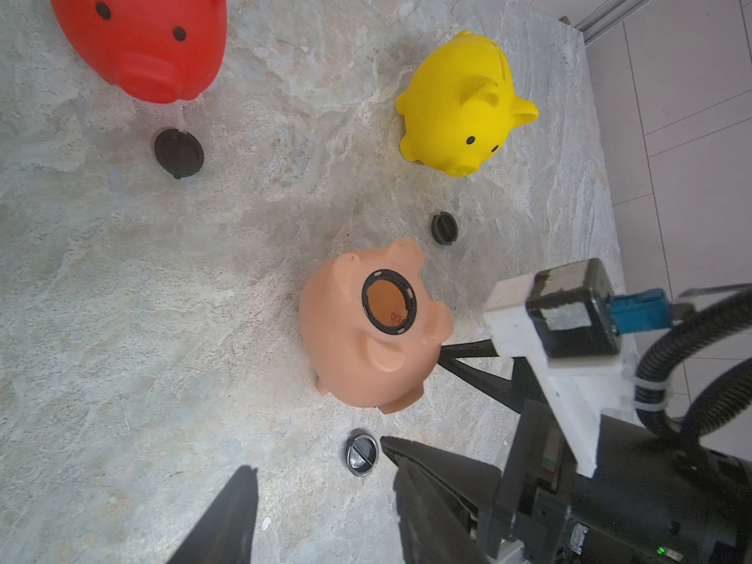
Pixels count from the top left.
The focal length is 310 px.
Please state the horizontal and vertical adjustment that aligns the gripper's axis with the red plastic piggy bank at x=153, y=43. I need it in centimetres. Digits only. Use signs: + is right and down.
[-10.3, -12.9]
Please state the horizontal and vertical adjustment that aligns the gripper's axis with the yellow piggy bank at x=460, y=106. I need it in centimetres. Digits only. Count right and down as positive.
[11.9, -10.3]
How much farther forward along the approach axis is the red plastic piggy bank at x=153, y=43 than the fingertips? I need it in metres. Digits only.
0.165
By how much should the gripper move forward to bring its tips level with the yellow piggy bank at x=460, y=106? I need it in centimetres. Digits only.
26.4
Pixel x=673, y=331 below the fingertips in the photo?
no
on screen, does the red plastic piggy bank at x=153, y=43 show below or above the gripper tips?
above
